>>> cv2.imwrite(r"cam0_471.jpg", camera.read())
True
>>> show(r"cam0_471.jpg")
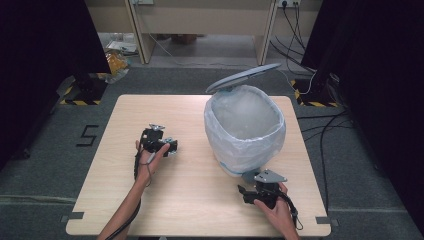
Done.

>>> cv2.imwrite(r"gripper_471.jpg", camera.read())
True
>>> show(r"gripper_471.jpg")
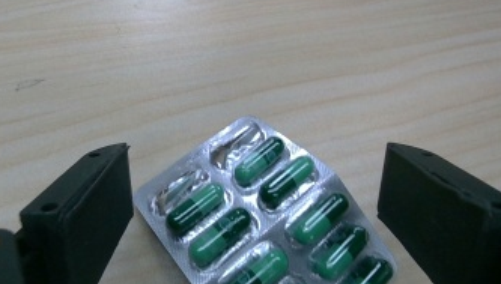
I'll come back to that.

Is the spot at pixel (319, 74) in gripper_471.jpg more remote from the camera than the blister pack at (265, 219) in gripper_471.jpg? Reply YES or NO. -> YES.
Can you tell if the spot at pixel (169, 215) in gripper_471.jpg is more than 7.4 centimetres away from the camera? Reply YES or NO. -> YES.
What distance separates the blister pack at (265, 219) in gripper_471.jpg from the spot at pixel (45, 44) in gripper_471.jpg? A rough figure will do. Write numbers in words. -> Thirteen centimetres.
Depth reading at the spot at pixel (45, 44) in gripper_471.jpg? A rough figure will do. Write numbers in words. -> Fourteen centimetres.
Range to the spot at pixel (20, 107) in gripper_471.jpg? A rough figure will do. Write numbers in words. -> Thirteen centimetres.
